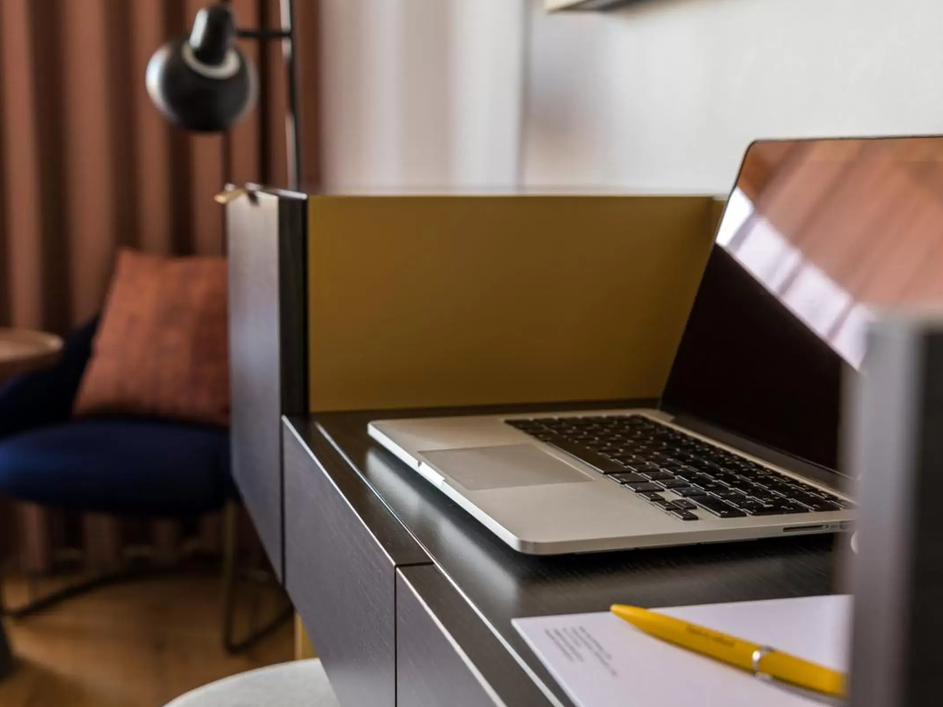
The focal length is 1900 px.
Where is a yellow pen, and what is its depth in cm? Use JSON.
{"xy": [736, 652], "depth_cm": 89.6}
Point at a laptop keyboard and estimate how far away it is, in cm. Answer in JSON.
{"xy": [677, 467], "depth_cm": 119.7}
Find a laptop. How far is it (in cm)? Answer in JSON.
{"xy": [752, 356], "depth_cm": 130.9}
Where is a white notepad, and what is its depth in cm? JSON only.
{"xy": [698, 688], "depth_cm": 87.3}
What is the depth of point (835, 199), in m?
1.273
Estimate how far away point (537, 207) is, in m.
1.461
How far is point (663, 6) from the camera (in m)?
1.754
